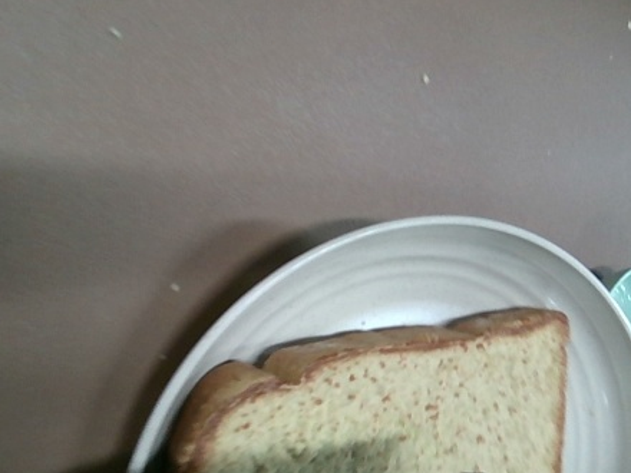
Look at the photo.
(1) Determine whether the plain brown desk @ <245, 75> is located at a distance greater than 9cm from the camera.
Solution: yes
(2) Which is nearer to the camera, would you say: the spot at pixel <32, 384> or the round pale beige plate @ <386, 274>?
Solution: the spot at pixel <32, 384>
(3) how much further back is the spot at pixel <416, 211> compared to the spot at pixel <9, 168>
Solution: approx. 10.7cm
(4) Depth estimate for the spot at pixel <144, 300>, please.
Solution: approx. 15.2cm
(5) How far back from the lens is the spot at pixel <240, 338>?
Solution: approx. 16.6cm
(6) Could you tell me how far apart the spot at pixel <9, 168> and the round pale beige plate @ <386, 274> really are?
Solution: approx. 11.8cm
(7) So how far away from us is the spot at pixel <251, 148> in this picture?
Solution: approx. 17.2cm
